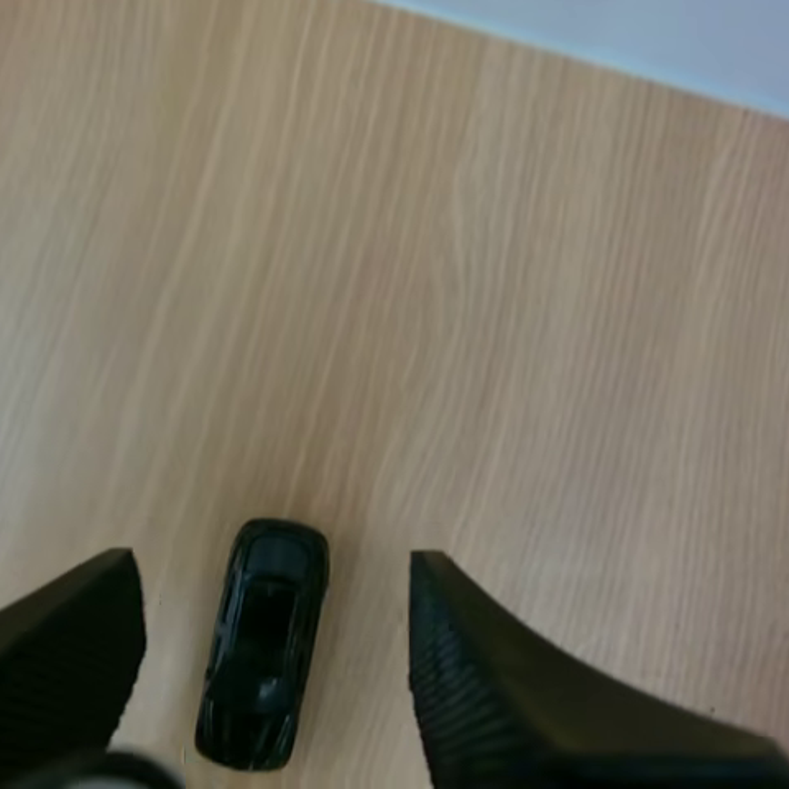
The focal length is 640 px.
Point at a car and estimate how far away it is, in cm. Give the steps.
Location: (275, 584)
Opposite edges: (214, 635), (311, 655)
Apparent span = √((311 - 214)² + (655 - 635)²) = 99 px
Actual span ≈ 2.6 cm
Distance = focal length × actual span / apparent span = 640 × 2.6 / 99 = 16.8 cm
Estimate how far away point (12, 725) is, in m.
0.082
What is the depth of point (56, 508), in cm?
18.8
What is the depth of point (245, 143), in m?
0.203
